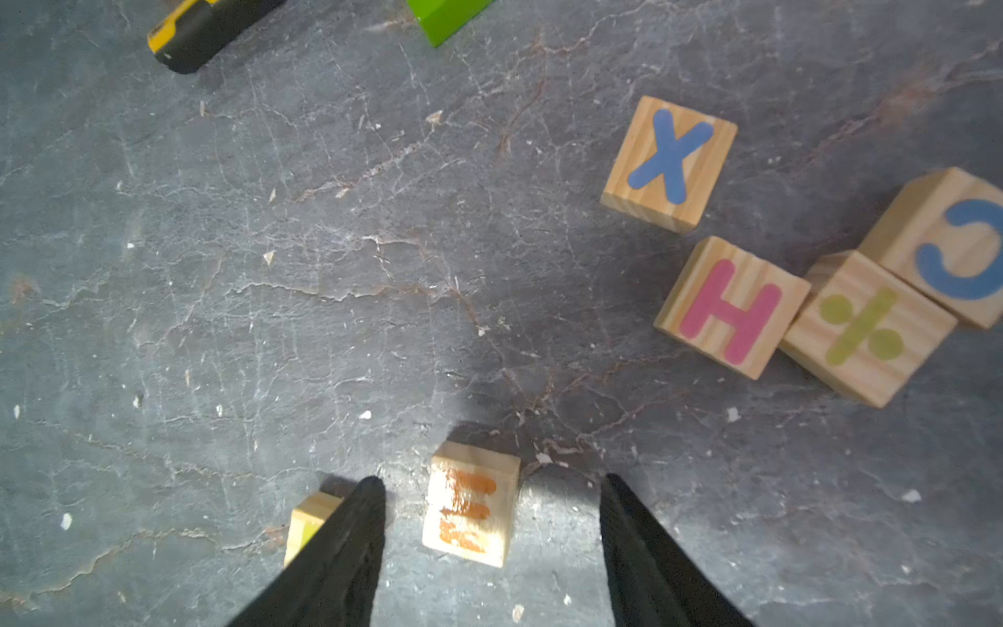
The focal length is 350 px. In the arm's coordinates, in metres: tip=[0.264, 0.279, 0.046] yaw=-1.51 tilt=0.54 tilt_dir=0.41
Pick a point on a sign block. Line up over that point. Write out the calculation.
Sign block: at (475, 475)
Spot straight below the gripper: (510, 465)
Offset right in the image: about -0.011 m
Offset up in the image: about -0.003 m
Image right, in the arm's axes = (cos(yaw), sin(yaw)) = (cos(-1.51), sin(-1.51)) = (0.061, -0.998)
Image up, in the arm's axes = (-sin(yaw), cos(yaw)) = (0.998, 0.061)
Move = offset right * image right + offset up * image up = -0.011 * (0.061, -0.998) + (-0.003) * (0.998, 0.061) = (-0.004, 0.011) m
New position = tip + move = (0.264, 0.279) + (-0.004, 0.011) = (0.260, 0.290) m
Distance to move = sqrt((-0.004)^2 + 0.011^2) = 0.012 m
Lined up already (within 0.02 m)? 0.012 < 0.02, so yes
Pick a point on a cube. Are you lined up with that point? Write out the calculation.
Cube: at (865, 332)
Spot straight below the gripper: (510, 465)
Offset right in the image: about 0.101 m
Offset up in the image: about 0.044 m
Image right, in the arm's axes = (cos(yaw), sin(yaw)) = (cos(-1.51), sin(-1.51)) = (0.061, -0.998)
Image up, in the arm's axes = (-sin(yaw), cos(yaw)) = (0.998, 0.061)
Move = offset right * image right + offset up * image up = 0.101 * (0.061, -0.998) + 0.044 * (0.998, 0.061) = (0.050, -0.098) m
New position = tip + move = (0.264, 0.279) + (0.050, -0.098) = (0.314, 0.181) m
Distance to move = sqrt(0.050^2 + (-0.098)^2) = 0.110 m
Lined up (within 0.02 m)? 0.110 >= 0.02, so no
